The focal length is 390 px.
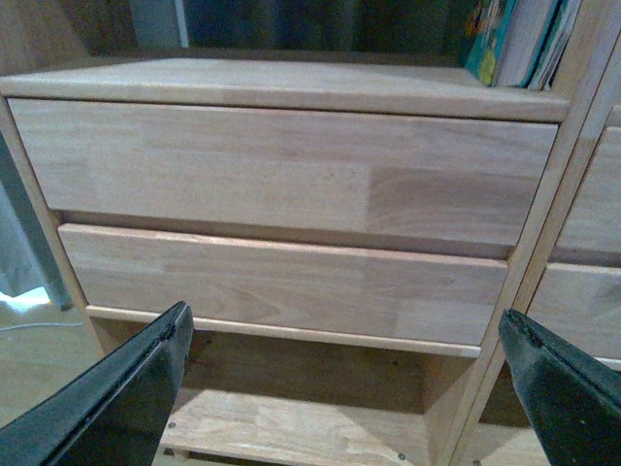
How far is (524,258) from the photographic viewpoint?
41.9cm

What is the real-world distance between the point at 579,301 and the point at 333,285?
0.285 meters

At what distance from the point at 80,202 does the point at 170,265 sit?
12.8 centimetres

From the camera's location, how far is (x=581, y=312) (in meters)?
0.451

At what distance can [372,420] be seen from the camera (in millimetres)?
766

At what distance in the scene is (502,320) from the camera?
3.98 inches

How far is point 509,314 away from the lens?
0.100 meters

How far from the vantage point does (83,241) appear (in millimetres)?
492

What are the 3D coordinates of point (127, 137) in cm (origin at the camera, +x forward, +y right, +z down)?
(40.9, -19.3, -10.7)

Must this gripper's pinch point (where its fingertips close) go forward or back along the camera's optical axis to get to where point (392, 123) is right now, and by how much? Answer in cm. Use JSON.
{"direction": "forward", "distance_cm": 25.7}

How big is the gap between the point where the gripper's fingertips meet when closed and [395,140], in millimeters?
300

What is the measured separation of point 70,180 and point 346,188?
320 mm

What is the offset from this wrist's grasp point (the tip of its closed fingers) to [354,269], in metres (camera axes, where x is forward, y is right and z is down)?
(0.355, 0.044, 0.015)

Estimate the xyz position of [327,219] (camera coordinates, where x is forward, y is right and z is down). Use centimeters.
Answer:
(42.5, 1.9, -2.0)

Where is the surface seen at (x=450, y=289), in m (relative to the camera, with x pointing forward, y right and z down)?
(0.456, 0.166, 0.061)

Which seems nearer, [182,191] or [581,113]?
[581,113]

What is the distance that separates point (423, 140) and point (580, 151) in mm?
141

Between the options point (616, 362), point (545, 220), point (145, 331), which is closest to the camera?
point (145, 331)

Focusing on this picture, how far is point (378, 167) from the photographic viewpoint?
38.8 cm

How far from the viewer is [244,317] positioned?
1.723ft

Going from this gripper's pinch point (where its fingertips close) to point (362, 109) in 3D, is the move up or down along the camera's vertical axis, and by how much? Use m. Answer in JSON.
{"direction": "up", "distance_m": 0.138}

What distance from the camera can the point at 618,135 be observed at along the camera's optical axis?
0.348 meters

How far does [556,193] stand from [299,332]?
0.341 meters

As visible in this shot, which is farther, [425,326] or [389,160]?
[425,326]

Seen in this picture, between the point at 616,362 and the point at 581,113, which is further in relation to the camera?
the point at 616,362

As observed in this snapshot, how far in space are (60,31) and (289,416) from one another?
2.415 ft

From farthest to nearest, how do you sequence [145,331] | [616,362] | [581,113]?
[616,362] > [581,113] > [145,331]
